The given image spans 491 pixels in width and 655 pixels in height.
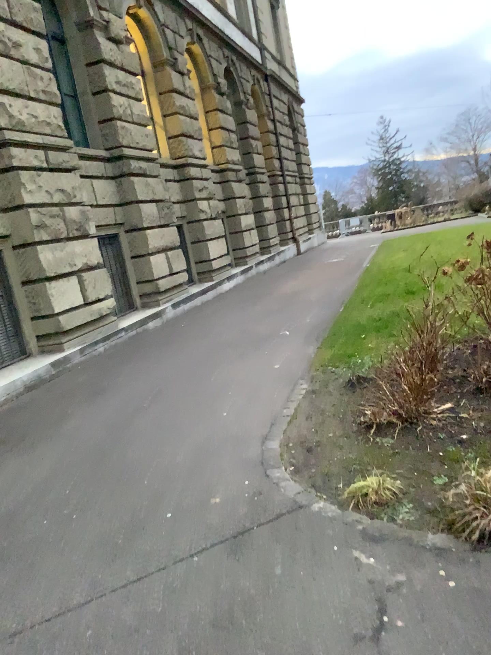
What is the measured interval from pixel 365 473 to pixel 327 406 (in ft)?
4.10

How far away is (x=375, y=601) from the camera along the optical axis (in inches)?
84.1

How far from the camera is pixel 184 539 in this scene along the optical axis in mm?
2812

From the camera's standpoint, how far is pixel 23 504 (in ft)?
11.7

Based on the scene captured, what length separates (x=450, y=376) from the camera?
3.88 metres

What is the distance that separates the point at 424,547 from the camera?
2408 millimetres

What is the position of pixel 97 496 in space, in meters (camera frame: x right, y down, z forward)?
(-0.95, 1.13, 3.51)

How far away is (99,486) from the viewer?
365cm

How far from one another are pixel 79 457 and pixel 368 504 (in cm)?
236

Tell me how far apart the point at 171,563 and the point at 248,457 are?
1176 millimetres

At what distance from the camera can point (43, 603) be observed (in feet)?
8.13

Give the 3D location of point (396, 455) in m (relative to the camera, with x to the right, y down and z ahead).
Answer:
(0.92, 0.82, 3.31)

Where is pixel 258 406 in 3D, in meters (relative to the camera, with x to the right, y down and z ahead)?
(0.12, 0.75, 4.75)

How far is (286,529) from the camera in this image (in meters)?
2.74

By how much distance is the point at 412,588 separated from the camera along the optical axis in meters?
2.17

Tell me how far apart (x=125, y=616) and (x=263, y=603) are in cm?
60

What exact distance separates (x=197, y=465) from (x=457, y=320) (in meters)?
2.29
